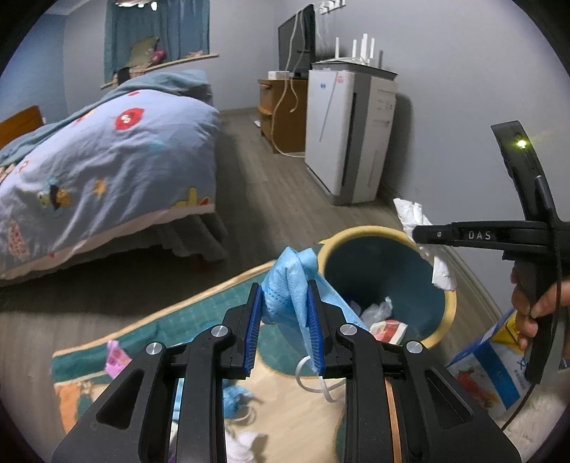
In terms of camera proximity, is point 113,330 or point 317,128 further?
point 317,128

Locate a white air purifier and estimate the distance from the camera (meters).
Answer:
(351, 131), 0.716 meters

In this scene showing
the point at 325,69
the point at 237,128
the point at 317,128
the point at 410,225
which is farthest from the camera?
the point at 237,128

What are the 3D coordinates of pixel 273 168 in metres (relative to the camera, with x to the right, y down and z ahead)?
(-0.065, -0.381, 1.208)

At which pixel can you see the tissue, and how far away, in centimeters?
(408,214), 21.4 centimeters

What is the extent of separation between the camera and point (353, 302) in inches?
19.34

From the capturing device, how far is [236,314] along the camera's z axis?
3.53 inches

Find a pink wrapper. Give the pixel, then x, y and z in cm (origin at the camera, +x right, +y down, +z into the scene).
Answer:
(116, 361), at (-24.5, 18.2, 20.6)

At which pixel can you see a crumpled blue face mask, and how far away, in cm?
[290, 281], 11.3 cm

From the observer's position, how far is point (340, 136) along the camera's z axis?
738 mm

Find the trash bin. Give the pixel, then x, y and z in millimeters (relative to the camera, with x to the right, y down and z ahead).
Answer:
(442, 316), at (255, 132, 271)

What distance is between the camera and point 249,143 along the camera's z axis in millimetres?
1547

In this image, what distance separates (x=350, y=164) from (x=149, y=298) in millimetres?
863

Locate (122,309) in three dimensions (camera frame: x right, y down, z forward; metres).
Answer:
(-0.511, 0.231, 0.520)

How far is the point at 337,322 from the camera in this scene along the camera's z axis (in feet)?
0.274

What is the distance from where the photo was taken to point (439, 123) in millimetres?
554

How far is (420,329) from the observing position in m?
0.361

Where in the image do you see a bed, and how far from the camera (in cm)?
(106, 156), 33.3 cm

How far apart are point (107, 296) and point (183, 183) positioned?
541mm

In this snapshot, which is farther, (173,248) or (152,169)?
(173,248)

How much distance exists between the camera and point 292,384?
0.232 metres

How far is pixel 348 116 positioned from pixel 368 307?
2.067 ft

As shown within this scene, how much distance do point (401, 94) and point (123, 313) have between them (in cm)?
128.7
